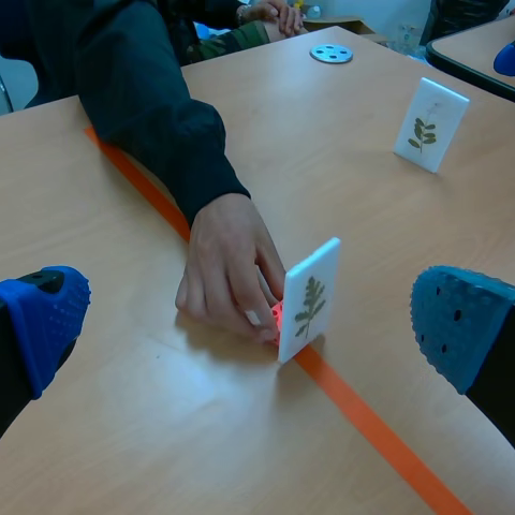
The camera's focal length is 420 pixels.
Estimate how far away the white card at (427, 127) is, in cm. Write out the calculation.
Physical size ≈ 9.1 cm
Opposite edges: (412, 161), (446, 88)
Size in the image = sqrt((446 - 412)^2 + (161 - 88)^2) = 81 px
Distance from the camera = focal length * physical size / size in the image = 420 * 9.1 / 81 = 47.2 cm
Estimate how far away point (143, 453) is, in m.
0.288
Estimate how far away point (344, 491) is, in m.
0.276
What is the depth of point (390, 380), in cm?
32.9
